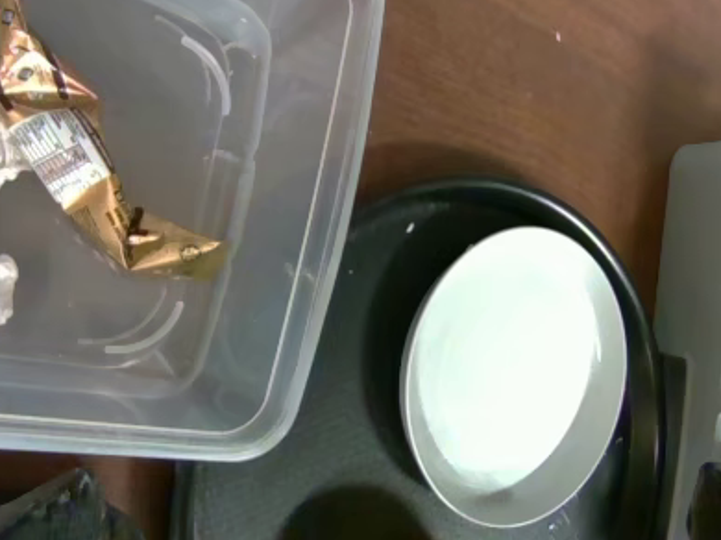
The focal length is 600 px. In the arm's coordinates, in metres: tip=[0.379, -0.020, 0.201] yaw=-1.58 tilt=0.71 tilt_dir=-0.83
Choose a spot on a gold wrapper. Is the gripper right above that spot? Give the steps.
Gold wrapper: pixel (45, 102)
Going straight down, the gripper lands at: (153, 360)
Gap right in the image ≈ -0.045 m
Gap up in the image ≈ 0.100 m
Image right, in the arm's axes = (cos(yaw), sin(yaw)) = (cos(-1.58), sin(-1.58)) = (-0.009, -1.000)
Image up, in the arm's axes = (-sin(yaw), cos(yaw)) = (1.000, -0.009)
Move = gap right * image right + gap up * image up = -0.045 * (-0.009, -1.000) + 0.100 * (1.000, -0.009) = (0.100, 0.044) m
New position = tip + move = (0.379, -0.020) + (0.100, 0.044) = (0.479, 0.024) m
Distance to move = sqrt(0.100^2 + 0.044^2) = 0.109 m
Lined up (within 0.02 m)? 0.109 >= 0.02, so no
